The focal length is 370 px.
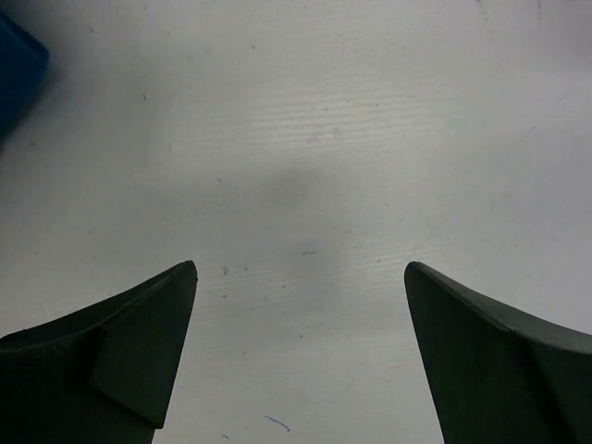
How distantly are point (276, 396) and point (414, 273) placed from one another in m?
0.201

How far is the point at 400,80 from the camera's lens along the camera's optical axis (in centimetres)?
25.0

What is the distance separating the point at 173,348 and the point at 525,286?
0.872 feet

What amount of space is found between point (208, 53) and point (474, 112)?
0.618ft

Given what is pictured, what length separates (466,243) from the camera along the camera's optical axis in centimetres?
27.2

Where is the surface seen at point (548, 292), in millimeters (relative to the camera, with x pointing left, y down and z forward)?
(-190, 50, 280)

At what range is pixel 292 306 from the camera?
0.909 ft

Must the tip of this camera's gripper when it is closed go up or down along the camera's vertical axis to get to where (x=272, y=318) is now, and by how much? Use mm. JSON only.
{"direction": "down", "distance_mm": 52}

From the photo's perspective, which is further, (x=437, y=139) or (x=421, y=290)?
(x=437, y=139)

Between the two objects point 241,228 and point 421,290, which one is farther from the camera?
point 241,228

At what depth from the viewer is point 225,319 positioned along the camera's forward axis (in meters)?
0.278

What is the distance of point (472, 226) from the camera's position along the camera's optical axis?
0.269 metres

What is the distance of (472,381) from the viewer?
0.093 metres

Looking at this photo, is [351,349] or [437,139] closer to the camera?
[437,139]

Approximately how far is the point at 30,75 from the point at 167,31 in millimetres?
93

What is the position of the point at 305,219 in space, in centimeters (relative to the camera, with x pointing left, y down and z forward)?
(-0.2, -0.6, 26.6)

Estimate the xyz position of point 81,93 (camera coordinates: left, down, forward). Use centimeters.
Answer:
(15.2, -9.2, 24.7)

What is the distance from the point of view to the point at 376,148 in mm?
258

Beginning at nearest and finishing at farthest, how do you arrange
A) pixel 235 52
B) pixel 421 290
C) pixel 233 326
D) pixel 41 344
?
pixel 41 344 < pixel 421 290 < pixel 235 52 < pixel 233 326

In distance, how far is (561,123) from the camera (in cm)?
25.7

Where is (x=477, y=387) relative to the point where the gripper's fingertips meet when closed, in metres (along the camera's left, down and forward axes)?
(-0.045, 0.022, -0.060)

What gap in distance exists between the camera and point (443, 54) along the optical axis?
24.8 centimetres

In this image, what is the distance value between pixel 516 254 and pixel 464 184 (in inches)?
2.72

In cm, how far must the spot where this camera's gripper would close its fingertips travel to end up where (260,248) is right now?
12.3

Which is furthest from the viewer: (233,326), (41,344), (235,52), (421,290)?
(233,326)

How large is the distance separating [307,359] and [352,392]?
47mm

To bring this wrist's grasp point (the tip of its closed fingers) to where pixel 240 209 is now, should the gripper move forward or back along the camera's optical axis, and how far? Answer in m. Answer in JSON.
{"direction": "forward", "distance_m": 0.114}
